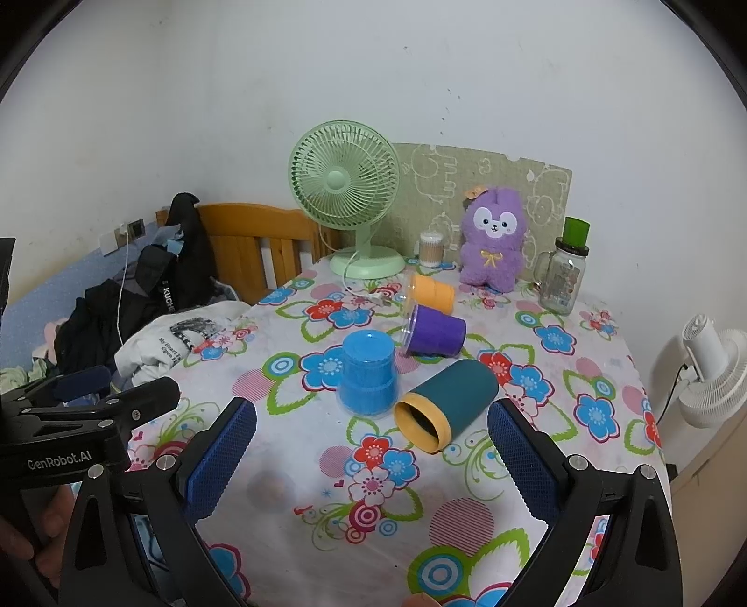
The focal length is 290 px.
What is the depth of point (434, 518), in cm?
20.3
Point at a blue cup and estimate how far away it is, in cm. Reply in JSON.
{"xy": [367, 391], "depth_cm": 28.2}
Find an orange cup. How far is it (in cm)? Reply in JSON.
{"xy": [426, 292], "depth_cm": 43.8}
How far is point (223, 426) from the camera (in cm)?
8.5
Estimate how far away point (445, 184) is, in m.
0.588
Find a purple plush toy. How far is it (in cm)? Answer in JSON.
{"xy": [494, 224], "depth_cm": 51.6}
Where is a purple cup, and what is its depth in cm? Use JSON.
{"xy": [432, 331], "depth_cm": 35.4}
